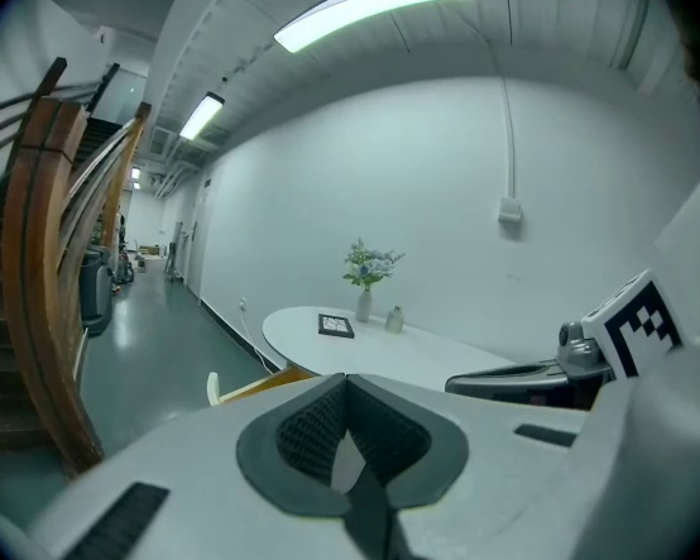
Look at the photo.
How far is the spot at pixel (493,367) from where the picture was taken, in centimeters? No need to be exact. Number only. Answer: 52
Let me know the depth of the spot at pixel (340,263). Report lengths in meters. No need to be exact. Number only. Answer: 1.04
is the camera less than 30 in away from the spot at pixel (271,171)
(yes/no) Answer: no
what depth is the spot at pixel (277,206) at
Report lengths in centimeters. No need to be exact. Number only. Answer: 137
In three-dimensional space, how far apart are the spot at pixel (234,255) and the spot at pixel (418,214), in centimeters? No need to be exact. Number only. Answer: 168
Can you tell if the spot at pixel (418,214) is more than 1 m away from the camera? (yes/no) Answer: no
